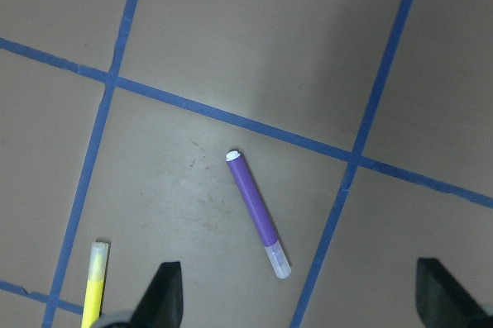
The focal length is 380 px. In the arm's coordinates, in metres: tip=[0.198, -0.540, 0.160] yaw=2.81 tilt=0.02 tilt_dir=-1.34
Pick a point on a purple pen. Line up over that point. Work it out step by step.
Purple pen: at (236, 162)
Where the gripper would land: (284, 169)
Error right in the image ≈ -0.045 m
Error up in the image ≈ 0.010 m
Image right, in the arm's axes = (cos(yaw), sin(yaw)) = (cos(2.81), sin(2.81)) = (-0.946, 0.326)
Image up, in the arm's axes = (-sin(yaw), cos(yaw)) = (-0.326, -0.946)
Move = error right · image right + error up · image up = -0.045 · (-0.946, 0.326) + 0.010 · (-0.326, -0.946) = (0.039, -0.024) m
Target = tip + move = (0.198, -0.540) + (0.039, -0.024) = (0.237, -0.564) m
Distance to move = √(0.039² + (-0.024)²) = 0.046 m
Lined up already (within 0.02 m)? 0.046 ≥ 0.02, so no
